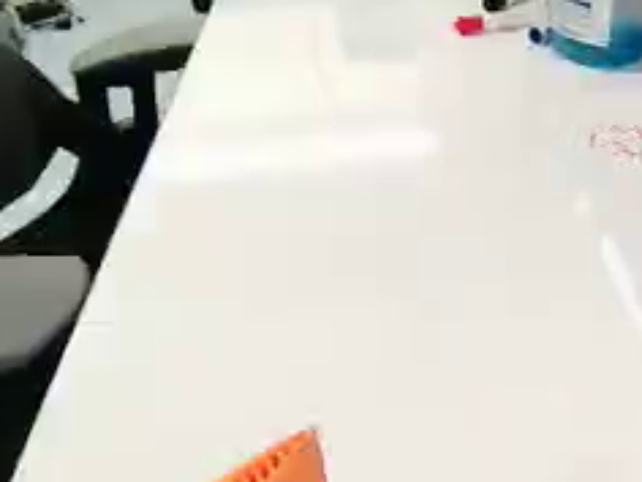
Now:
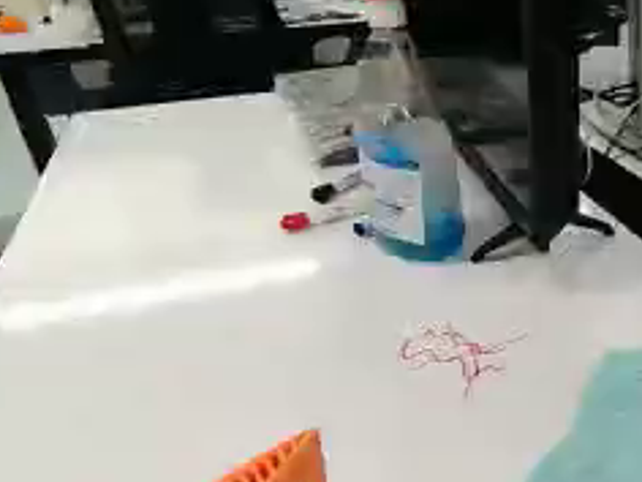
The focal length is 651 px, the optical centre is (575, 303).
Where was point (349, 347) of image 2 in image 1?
[537, 134]
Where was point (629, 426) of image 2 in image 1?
out of view
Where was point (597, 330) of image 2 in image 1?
out of view
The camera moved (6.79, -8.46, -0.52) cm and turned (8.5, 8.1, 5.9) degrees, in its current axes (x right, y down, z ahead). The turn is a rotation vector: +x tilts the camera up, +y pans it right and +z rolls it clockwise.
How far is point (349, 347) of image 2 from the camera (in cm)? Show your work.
Match in image 1: (537, 134)
Lens distortion: small
Corrected for the turn = (537, 134) rotated by (-8.5, -8.1, -5.9) degrees = (433, 241)
Parallax in y = 241 - 347 = -106 px
Pixels from centre = 241 - 303 = -62 px
Depth = (focal length × move down - pixels from centre × move ahead) / parallax = (651 × (-8.46) - (-62) × (-0.52)) / (-106) = (-5507.46 - 32.24) / (-106) = -5539.7 / (-106) = 52.3 cm
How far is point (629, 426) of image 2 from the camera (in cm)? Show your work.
Match in image 1: out of view, so can't triangulate
Estimated depth ≈ 40.1 cm
